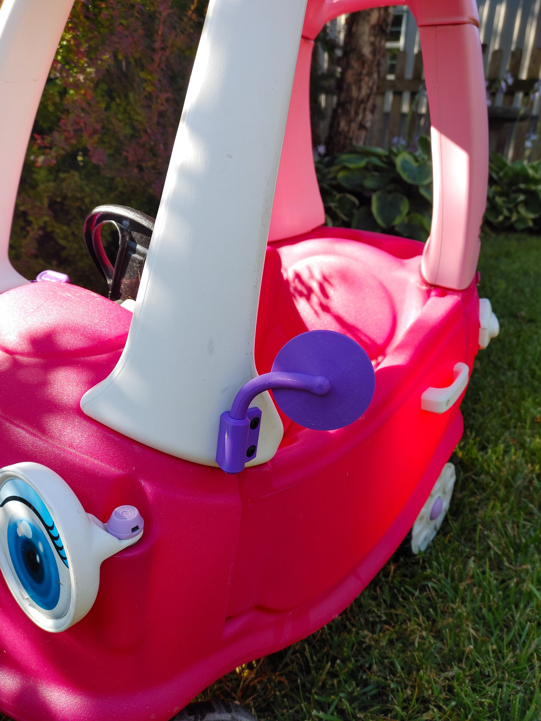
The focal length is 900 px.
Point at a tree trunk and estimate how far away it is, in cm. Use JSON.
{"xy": [358, 76], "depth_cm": 335.3}
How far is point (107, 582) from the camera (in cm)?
99.9
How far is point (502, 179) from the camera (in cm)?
422.1
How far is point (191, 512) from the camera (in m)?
1.016
